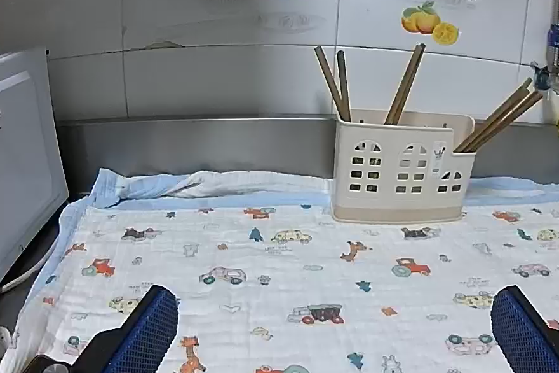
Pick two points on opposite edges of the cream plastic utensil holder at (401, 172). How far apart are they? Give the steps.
True size ~ 15.6 cm
Edge pixels: (401, 222), (407, 112)
Apparent size = sqrt((407 - 401)**2 + (222 - 112)**2) = 110 px
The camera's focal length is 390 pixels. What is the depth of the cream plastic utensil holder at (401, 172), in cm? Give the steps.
Distance from the camera = focal length * true size / apparent size = 390 * 15.6 / 110 = 55.3 cm
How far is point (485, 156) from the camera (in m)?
0.67
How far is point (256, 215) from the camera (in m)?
0.54
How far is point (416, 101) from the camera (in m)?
0.63
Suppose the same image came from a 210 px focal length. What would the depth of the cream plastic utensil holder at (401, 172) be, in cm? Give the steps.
Distance from the camera = focal length * true size / apparent size = 210 * 15.6 / 110 = 29.8 cm
